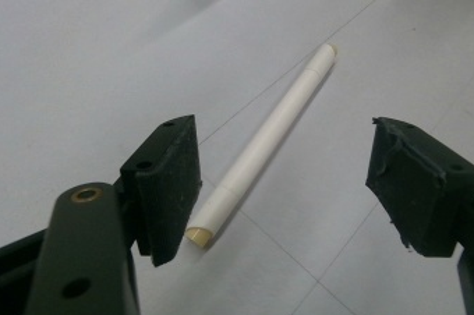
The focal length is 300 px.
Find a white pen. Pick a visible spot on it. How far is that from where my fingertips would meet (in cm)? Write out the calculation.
Where the fingertips would meet: at (278, 154), depth ≈ 10.8 cm
White pen: at (269, 140), depth ≈ 16.4 cm
Ahead = object depth − fingertip depth = 16.4 − 10.8 = 5.6 cm
Right of the fingertips ≈ -0.2 cm
Down from the fingertips ≈ -1.0 cm
Distance = √(ahead² + right² + down²) = √(5.6² + (-0.2)² + (-1.0)²) = 5.7 cm
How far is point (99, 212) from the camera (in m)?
0.070
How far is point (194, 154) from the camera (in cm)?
10.7
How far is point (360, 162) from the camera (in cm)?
16.8
